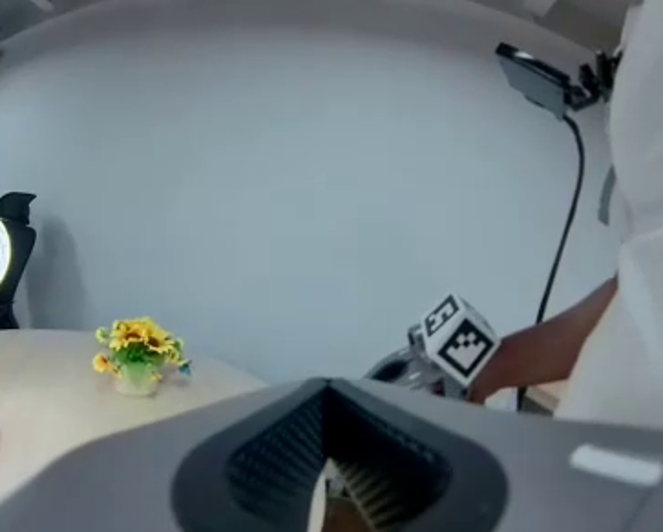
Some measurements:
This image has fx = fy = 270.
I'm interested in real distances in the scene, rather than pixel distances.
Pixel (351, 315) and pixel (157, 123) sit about 1.334 m from each other.
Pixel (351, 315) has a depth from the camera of 1.139 m.
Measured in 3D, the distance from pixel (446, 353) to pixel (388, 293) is 0.855 m.
